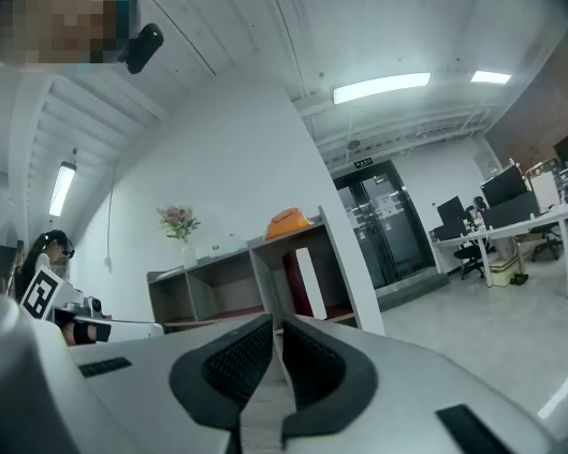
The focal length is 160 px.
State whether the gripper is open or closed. The gripper looks nearly closed, with just a narrow gap between its jaws.
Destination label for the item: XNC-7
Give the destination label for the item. The item's destination label is XNC-7.
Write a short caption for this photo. Gripper facing a shelf in an office
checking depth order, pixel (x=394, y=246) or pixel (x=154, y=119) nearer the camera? pixel (x=154, y=119)
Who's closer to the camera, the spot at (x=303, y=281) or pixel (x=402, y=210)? spot at (x=303, y=281)
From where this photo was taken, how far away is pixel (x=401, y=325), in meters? 1.76
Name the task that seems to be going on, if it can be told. Unclear; possibly handling items at a shelf
